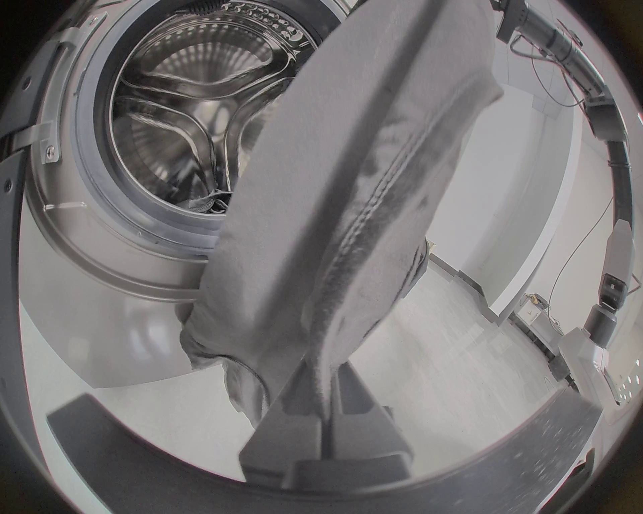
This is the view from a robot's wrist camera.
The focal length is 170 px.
the surface at column 164, row 257 depth: 5.8in
the surface at column 198, row 157 distance from lens: 12.4in
range the surface at column 198, row 157 to the surface at column 461, row 360: 48.7in
distance from camera to the surface at column 433, row 259: 83.3in
the surface at column 447, row 242 range from camera: 77.6in
proximity winner the surface at column 392, row 323 vs the surface at column 188, row 239: The surface at column 188, row 239
